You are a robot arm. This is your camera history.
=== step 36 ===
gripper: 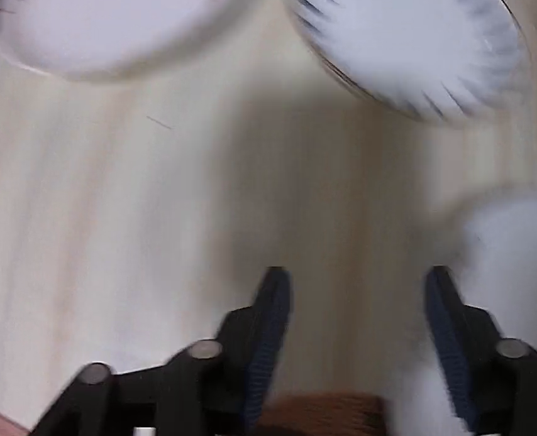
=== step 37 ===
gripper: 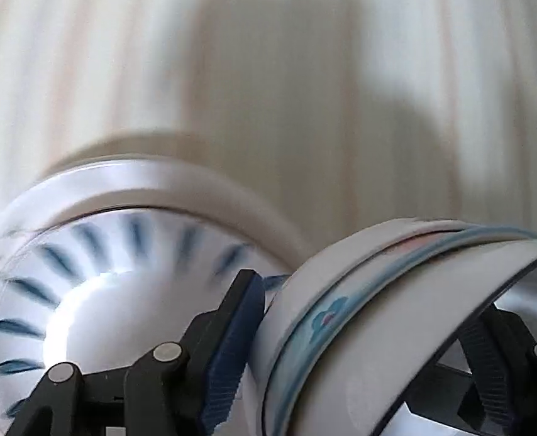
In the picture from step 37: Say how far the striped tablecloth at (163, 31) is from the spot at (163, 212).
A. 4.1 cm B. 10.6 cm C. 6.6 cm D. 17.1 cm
B. 10.6 cm
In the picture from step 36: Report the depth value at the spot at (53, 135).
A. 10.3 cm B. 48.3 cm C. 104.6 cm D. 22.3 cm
D. 22.3 cm
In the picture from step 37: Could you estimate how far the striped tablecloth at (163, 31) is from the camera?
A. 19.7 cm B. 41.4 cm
A. 19.7 cm
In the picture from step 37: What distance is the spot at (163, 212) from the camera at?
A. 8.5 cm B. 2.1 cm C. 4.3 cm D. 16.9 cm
D. 16.9 cm
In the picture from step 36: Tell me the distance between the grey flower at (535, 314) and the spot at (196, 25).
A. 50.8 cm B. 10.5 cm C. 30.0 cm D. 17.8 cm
C. 30.0 cm
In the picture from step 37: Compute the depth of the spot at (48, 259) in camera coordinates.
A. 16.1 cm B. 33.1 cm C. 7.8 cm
A. 16.1 cm
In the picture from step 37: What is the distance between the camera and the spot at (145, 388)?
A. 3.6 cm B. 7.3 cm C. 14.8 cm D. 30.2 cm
B. 7.3 cm
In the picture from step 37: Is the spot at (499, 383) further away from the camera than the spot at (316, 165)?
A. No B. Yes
A. No
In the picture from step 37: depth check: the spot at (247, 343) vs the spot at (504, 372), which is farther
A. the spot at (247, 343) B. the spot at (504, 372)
A. the spot at (247, 343)
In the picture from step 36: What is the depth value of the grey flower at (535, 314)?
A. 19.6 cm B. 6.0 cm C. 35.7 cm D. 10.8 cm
A. 19.6 cm
